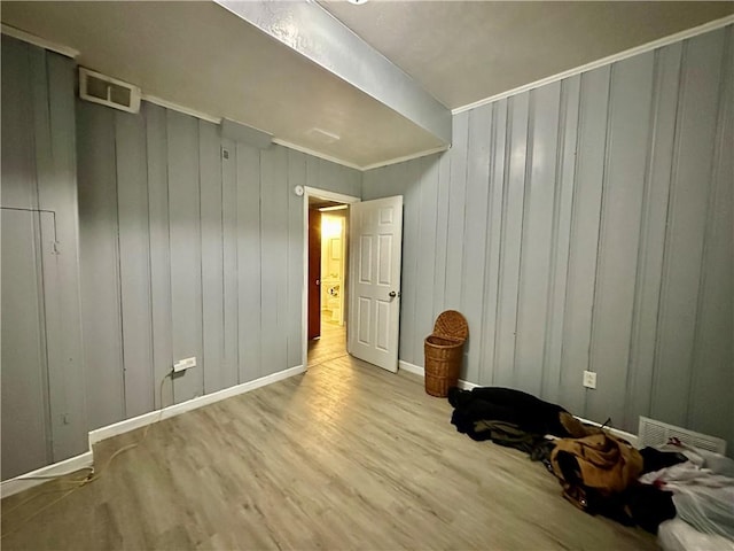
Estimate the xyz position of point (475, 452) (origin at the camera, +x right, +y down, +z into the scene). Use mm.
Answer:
(736, 1203, 2023)

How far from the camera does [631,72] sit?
2.01m

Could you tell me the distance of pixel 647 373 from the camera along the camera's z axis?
2006mm

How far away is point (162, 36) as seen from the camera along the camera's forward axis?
154 cm

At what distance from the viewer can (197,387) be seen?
8.32 ft

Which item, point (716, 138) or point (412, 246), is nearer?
point (716, 138)

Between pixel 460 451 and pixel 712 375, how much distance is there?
1.58 metres

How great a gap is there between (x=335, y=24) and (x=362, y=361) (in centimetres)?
323

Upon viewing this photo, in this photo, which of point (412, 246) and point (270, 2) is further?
point (412, 246)

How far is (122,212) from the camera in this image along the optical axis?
2.10 m

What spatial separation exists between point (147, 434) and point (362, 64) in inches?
117

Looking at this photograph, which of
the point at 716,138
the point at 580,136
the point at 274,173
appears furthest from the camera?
the point at 274,173

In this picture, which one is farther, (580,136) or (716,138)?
(580,136)

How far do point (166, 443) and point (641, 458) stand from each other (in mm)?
2909

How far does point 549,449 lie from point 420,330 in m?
1.55

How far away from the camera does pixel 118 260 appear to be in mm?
2102

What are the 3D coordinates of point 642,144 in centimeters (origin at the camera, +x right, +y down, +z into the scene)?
(184, -87, 199)

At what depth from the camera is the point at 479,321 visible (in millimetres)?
2818

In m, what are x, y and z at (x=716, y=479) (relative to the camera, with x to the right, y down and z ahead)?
(1.67, 0.97, 1.42)

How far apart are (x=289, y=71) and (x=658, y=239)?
2.58 metres

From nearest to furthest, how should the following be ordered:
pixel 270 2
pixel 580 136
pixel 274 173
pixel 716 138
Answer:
pixel 270 2 → pixel 716 138 → pixel 580 136 → pixel 274 173

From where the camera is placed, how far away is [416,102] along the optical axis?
2.43 m

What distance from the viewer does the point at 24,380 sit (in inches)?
64.1
